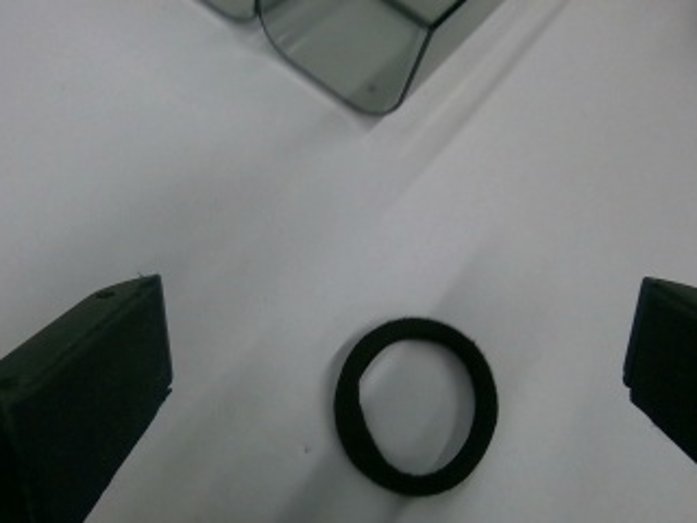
Prompt: Given the spot at (687, 321) and the spot at (469, 445), return the one closer to the camera.
Response: The spot at (687, 321)

Prompt: Estimate the distance from the camera to the spot at (536, 380). I need it in centimetres.
Response: Approximately 14.7 cm

Prompt: Compare the spot at (641, 212) with the spot at (275, 238): which one is closer to the camera?
Response: The spot at (275, 238)

Prompt: How far does the spot at (323, 382) lie from the point of view of this shot (centimetres)?
Response: Approximately 13.4 cm

Prompt: The spot at (469, 445) and the spot at (641, 212): distance (centimetres)?
Response: Approximately 12.0 cm

Prompt: Next, the distance between the spot at (687, 321) and the spot at (275, 238). I need it in centimetres.
Response: Approximately 10.8 cm

Prompt: The spot at (323, 382) and the spot at (480, 164): distance (centimetres)?
Response: Approximately 10.0 cm

Prompt: Along the viewing direction, how far away is the spot at (480, 164) (centimetres)?
Response: Approximately 17.7 cm

